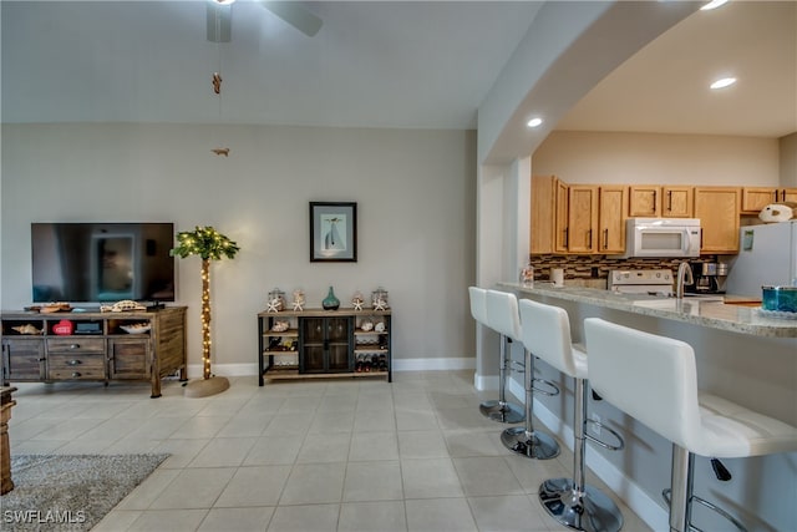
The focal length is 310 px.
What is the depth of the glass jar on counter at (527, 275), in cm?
283.0
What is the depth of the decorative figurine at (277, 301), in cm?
333.4
